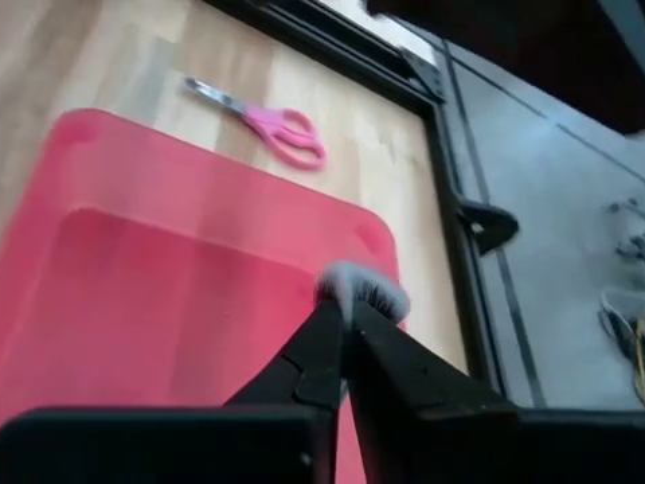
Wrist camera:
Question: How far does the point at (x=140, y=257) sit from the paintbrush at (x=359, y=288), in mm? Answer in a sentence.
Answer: Measured point to point, the paintbrush at (x=359, y=288) and the point at (x=140, y=257) are 174 millimeters apart.

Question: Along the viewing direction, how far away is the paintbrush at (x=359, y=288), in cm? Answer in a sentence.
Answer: The estimated depth of the paintbrush at (x=359, y=288) from the camera is 11.1 centimeters.

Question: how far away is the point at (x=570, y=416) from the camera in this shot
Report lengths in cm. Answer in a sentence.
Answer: The z-distance from the camera to the point at (x=570, y=416) is 3.6 centimeters.

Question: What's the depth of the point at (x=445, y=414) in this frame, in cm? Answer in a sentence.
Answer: The distance from the camera to the point at (x=445, y=414) is 5.7 centimeters.

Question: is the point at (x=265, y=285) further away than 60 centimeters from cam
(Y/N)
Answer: N

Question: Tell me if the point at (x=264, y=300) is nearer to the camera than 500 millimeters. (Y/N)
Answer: Y

